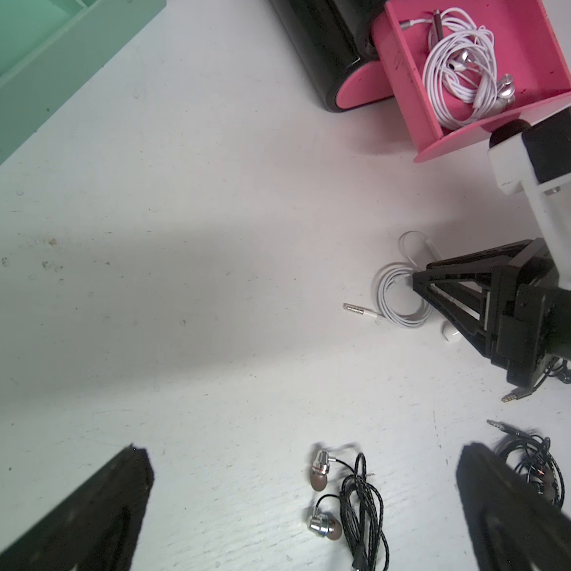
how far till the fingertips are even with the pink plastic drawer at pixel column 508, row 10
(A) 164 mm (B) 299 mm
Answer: B
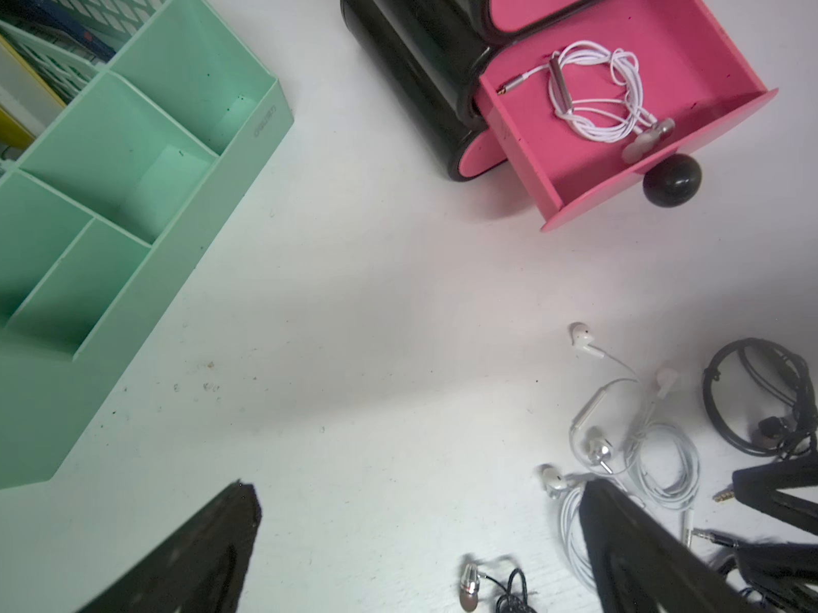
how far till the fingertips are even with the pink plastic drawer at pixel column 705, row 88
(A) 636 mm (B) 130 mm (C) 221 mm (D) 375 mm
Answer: C
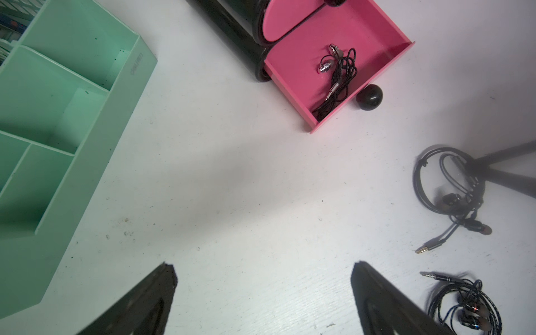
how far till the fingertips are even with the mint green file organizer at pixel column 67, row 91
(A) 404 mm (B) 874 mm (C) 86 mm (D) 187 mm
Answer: D
